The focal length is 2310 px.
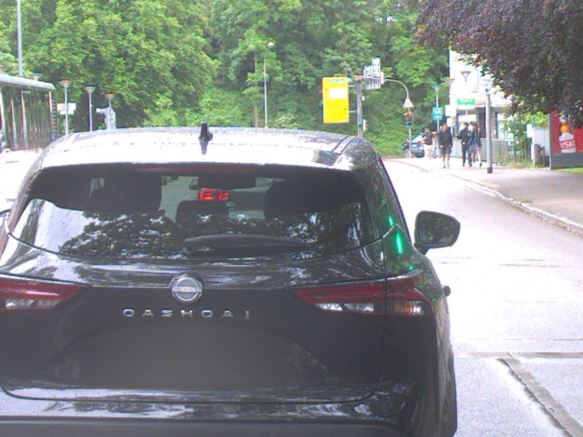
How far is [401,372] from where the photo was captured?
7461mm

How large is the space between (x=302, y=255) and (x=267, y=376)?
40 cm

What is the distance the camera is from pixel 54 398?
750 cm

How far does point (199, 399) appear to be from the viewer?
740 cm

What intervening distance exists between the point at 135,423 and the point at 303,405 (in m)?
0.55

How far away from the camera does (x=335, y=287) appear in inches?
295

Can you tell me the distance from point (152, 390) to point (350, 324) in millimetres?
678

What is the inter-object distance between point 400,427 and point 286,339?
47 cm

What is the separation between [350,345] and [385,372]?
0.47 feet

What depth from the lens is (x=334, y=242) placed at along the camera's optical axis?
754 cm

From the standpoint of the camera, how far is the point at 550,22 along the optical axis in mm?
53417

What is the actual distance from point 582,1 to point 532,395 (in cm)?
3652

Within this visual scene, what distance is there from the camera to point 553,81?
6208cm

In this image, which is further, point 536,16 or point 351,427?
point 536,16

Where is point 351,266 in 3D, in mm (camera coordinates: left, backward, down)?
(-194, -7423, 152)

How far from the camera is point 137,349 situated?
7466mm

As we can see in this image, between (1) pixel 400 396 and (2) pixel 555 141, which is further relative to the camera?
(2) pixel 555 141

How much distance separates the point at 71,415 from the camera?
7445 millimetres

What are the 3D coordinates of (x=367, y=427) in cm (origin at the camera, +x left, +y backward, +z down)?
(-25, -750, 68)

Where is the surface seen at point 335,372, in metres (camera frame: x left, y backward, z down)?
(-0.14, -7.49, 0.49)

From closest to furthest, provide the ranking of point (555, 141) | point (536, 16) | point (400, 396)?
point (400, 396)
point (536, 16)
point (555, 141)

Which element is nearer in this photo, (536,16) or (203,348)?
(203,348)

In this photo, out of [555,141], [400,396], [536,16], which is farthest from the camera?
[555,141]
